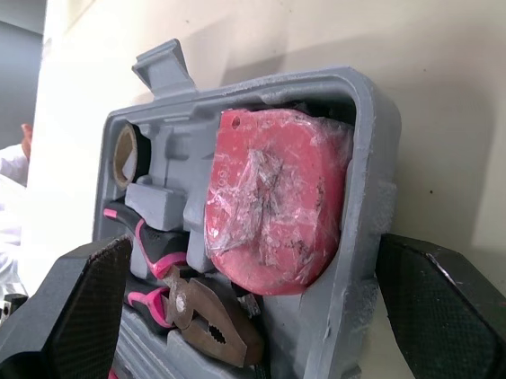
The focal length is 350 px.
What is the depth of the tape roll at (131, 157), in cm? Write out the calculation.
Real size ≈ 3.4 cm
Edges: (128, 183), (135, 126)
Apparent size = √((135 − 128)² + (183 − 126)²) = 57 px
Depth = focal length × real size ÷ apparent size = 350 × 3.4 ÷ 57 = 20.9 cm
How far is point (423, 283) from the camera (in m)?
0.07
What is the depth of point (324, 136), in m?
0.09
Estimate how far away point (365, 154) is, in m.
0.08
